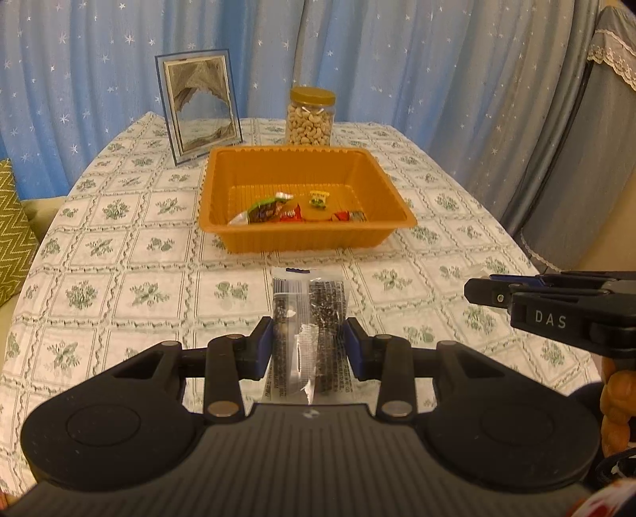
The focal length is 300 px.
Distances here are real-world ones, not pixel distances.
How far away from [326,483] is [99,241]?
0.444 meters

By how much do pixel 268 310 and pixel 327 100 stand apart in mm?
421

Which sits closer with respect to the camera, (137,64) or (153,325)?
(153,325)

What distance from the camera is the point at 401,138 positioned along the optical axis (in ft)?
2.572

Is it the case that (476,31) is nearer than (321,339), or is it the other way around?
(321,339)

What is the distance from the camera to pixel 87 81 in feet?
1.881

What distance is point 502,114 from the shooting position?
3.254 feet

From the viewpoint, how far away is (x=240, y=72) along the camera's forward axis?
0.719 meters

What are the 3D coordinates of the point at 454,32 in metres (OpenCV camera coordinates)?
(0.489, -0.749, 0.714)

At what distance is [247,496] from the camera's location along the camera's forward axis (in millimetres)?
36

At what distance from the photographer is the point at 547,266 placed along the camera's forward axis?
1.082 metres

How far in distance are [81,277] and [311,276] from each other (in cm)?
33.0

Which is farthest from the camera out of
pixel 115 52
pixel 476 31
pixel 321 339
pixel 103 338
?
pixel 476 31

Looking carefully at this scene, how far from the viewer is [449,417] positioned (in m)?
0.053

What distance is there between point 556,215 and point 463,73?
2.471 feet

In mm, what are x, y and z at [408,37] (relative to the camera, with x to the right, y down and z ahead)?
(288, -632, 670)

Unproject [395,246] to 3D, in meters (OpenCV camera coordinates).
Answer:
(0.124, -0.008, 0.424)

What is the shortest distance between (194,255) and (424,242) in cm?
33.6

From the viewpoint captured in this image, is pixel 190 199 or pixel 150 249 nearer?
pixel 150 249

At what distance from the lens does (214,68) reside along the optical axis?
49.0 centimetres

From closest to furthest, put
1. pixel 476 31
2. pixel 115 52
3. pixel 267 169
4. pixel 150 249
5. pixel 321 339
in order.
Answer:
pixel 321 339 < pixel 150 249 < pixel 267 169 < pixel 115 52 < pixel 476 31

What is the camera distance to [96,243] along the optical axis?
0.347m

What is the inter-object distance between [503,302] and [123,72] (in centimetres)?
96.2
